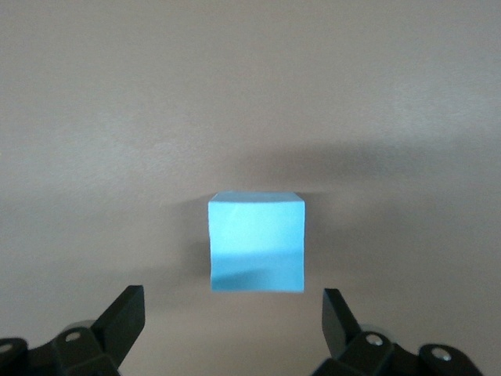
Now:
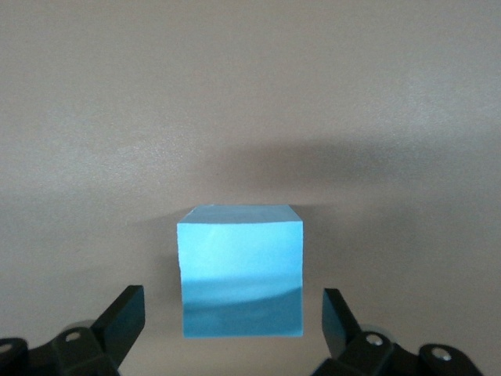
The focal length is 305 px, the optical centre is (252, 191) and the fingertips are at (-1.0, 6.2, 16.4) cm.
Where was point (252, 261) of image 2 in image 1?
[265, 233]
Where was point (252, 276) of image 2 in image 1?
[265, 245]
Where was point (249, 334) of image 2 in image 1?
[263, 289]
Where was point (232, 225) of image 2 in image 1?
[250, 204]
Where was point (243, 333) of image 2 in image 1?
[258, 289]
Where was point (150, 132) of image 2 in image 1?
[181, 131]
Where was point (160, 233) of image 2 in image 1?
[188, 214]
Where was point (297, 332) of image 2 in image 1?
[299, 289]
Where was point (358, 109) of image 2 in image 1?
[352, 114]
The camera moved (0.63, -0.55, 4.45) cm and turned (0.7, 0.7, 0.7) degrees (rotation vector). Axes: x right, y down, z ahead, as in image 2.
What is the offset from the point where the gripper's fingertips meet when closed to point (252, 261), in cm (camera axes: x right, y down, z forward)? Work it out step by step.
Same point in image 1: (265, 233)
Lens distortion: small
Without the rotation = (265, 233) rotated by (-0.7, -0.7, -0.7) degrees = (262, 237)
Shift in y = 237 - 261 = -24 px
Pixels from centre = 237 - 191 = 46 px
Depth = (focal length * move down - pixels from centre * move ahead) / shift = (305 * (-0.55) - 46 * 4.45) / (-24) = (-167.75 - 204.7) / (-24) = -372.45 / (-24) = 15.5 cm
Right of the camera = (x - centre x) * depth / focal length = (252 - 252) * 15.5 / 305 = 0.0 cm
Down from the camera = (y - centre y) * depth / focal length = (261 - 191) * 15.5 / 305 = 3.6 cm
Offset = (right, down, depth) - fingertips = (0.0, 3.6, 15.5) - (-1.0, 6.2, 16.4) = (1.0, -2.6, -0.9) cm
Between the fingers? no
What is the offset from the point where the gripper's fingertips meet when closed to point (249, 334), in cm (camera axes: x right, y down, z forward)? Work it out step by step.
Same point in image 1: (263, 289)
Lens distortion: small
Without the rotation = (263, 289) rotated by (-0.7, -0.7, -0.7) degrees = (261, 293)
Shift in y = 293 - 334 = -41 px
Pixels from centre = 293 - 191 = 102 px
Depth = (focal length * move down - pixels from centre * move ahead) / shift = (305 * (-0.55) - 102 * 4.45) / (-41) = (-167.75 - 453.9) / (-41) = -621.65 / (-41) = 15.2 cm
Right of the camera = (x - centre x) * depth / focal length = (249 - 252) * 15.2 / 305 = -0.1 cm
Down from the camera = (y - centre y) * depth / focal length = (334 - 191) * 15.2 / 305 = 7.1 cm
Offset = (right, down, depth) - fingertips = (-0.1, 7.1, 15.2) - (-1.0, 6.2, 16.4) = (0.9, 0.9, -1.2) cm
Between the fingers? yes
